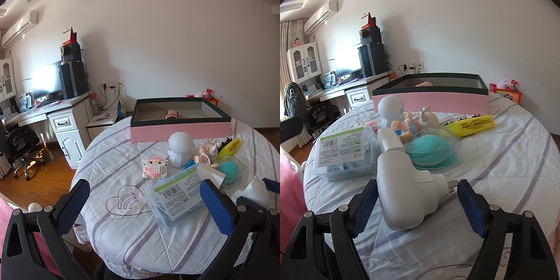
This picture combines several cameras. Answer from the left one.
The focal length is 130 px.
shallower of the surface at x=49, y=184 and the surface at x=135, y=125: The surface at x=135, y=125.
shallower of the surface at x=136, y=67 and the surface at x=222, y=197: The surface at x=222, y=197.
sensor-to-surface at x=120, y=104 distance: 130.9 centimeters.
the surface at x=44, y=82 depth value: 118.9 centimeters.
